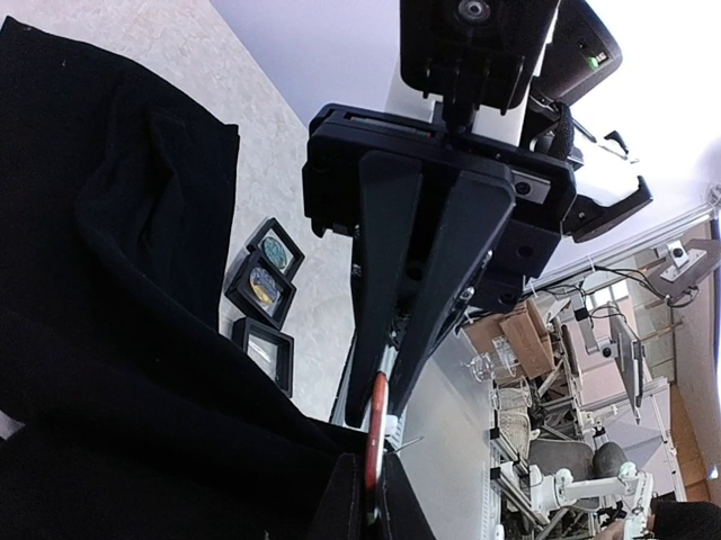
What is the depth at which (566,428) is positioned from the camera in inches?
124.38

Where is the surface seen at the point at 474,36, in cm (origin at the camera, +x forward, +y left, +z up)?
(8.1, -2.8, 5.5)

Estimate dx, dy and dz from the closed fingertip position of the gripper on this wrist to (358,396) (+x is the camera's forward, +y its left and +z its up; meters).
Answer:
(0.007, 0.000, 0.019)

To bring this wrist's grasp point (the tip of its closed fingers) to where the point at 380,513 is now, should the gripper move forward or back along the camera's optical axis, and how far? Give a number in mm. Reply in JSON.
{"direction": "back", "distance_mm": 22}

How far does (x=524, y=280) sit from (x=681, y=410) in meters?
4.89

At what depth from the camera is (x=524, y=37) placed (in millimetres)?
76

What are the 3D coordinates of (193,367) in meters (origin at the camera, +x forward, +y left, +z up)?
(0.284, 0.130, -0.078)

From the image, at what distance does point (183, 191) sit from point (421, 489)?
1.740ft

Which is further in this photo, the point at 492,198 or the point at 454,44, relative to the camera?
the point at 492,198

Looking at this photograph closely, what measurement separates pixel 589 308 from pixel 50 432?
3.286ft

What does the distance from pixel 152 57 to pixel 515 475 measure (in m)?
1.14

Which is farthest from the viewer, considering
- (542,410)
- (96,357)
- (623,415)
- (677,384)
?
(677,384)

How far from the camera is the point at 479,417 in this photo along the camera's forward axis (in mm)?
844

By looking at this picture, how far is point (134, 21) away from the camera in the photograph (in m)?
0.39

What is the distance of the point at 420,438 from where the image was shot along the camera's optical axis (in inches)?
23.49

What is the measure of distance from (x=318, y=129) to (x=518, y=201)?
76mm

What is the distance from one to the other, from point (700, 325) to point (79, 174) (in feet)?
17.01

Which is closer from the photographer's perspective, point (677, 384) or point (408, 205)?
point (408, 205)

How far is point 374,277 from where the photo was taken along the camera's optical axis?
0.346 feet

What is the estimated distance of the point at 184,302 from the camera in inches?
13.04

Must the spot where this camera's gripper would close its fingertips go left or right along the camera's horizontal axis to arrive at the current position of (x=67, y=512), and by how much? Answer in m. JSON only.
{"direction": "left", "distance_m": 0.159}

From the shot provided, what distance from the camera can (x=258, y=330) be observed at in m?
0.39

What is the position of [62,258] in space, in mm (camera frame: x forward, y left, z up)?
(240, 223, 7)

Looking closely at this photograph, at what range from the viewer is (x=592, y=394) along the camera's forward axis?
3265 mm

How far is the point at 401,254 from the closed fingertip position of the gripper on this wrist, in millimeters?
59

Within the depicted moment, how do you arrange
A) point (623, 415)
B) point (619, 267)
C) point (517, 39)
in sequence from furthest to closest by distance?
point (623, 415), point (619, 267), point (517, 39)

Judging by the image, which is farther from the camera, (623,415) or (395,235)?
(623,415)
